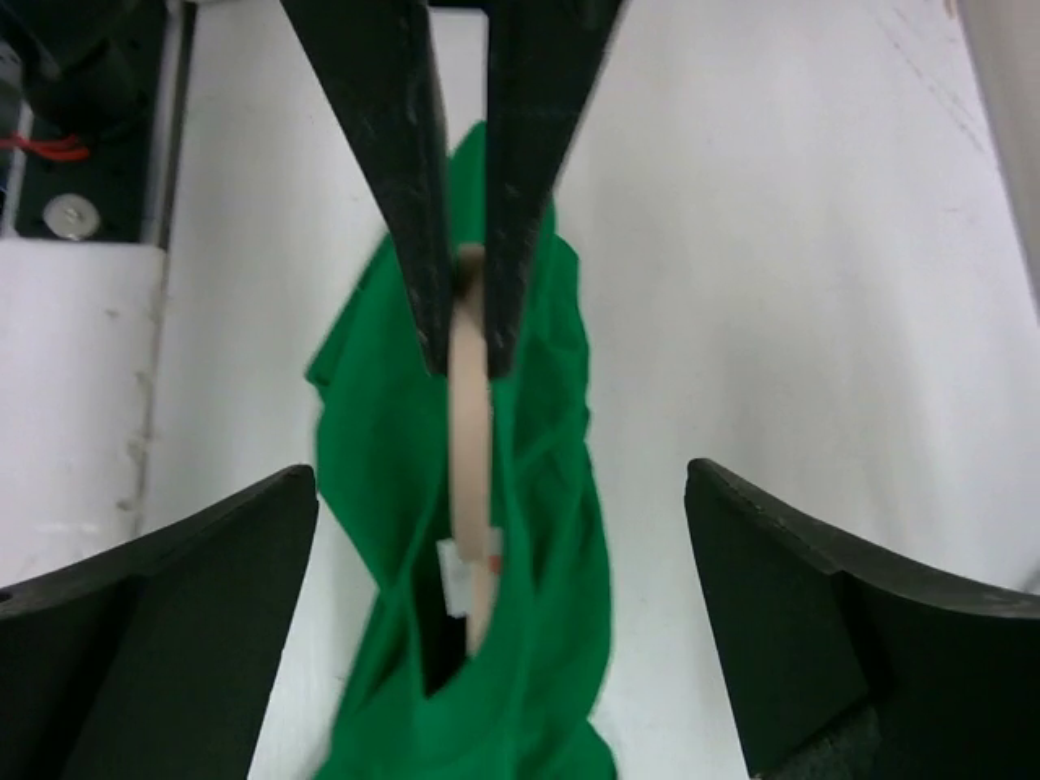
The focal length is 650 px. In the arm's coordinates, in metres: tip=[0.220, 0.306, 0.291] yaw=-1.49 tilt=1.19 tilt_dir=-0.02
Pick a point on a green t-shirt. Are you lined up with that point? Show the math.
Green t-shirt: at (460, 735)
Going straight down, the gripper lands at: (418, 548)
Error right in the picture ≈ 0.007 m
Error up in the picture ≈ -0.075 m
Picture right, in the arm's axes = (cos(yaw), sin(yaw)) = (cos(-1.49), sin(-1.49)) = (0.081, -0.997)
Picture up, in the arm's axes = (-sin(yaw), cos(yaw)) = (0.997, 0.081)
Move = error right * picture right + error up * picture up = 0.007 * (0.081, -0.997) + (-0.075) * (0.997, 0.081) = (-0.074, -0.013) m
Target = tip + move = (0.220, 0.306) + (-0.074, -0.013) = (0.146, 0.293) m
Distance to move = sqrt((-0.074)^2 + (-0.013)^2) = 0.075 m
Lined up (within 0.02 m)? 0.075 >= 0.02, so no
